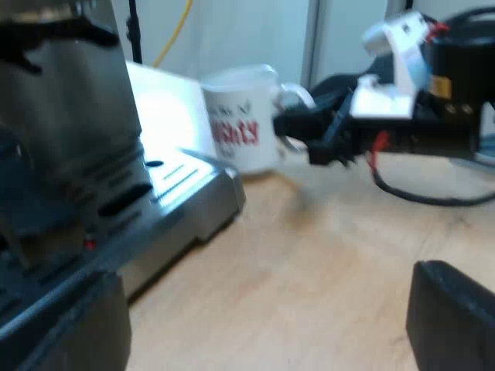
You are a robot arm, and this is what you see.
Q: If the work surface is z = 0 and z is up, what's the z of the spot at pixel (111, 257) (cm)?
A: 5.3
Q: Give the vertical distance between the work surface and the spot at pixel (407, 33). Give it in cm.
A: 17.6
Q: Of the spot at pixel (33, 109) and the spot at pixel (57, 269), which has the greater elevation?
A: spot at pixel (33, 109)
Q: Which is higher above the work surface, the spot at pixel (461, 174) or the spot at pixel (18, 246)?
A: spot at pixel (18, 246)
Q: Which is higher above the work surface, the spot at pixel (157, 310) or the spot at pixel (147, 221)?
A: spot at pixel (147, 221)
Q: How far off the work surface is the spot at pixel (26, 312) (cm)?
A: 5.5
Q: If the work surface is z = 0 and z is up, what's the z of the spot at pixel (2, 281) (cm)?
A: 5.4
